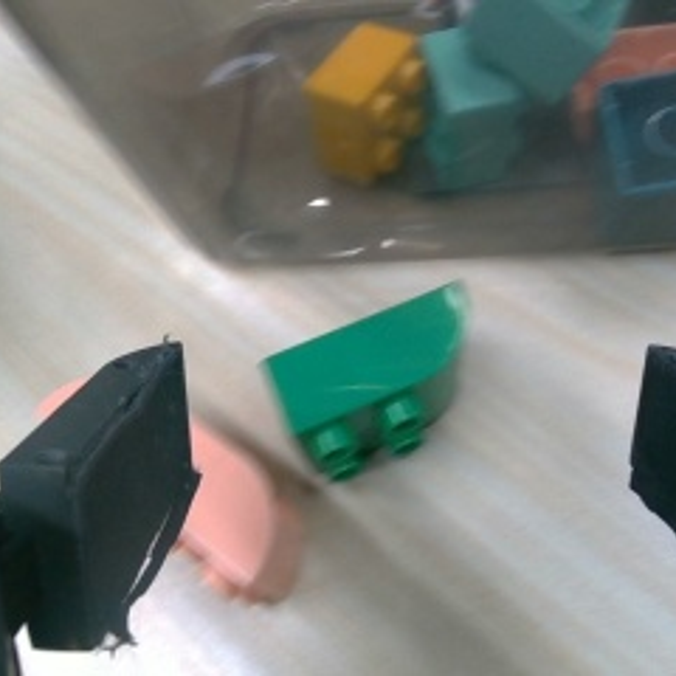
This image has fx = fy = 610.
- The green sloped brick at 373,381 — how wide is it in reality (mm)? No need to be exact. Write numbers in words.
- Thirty-nine millimetres.
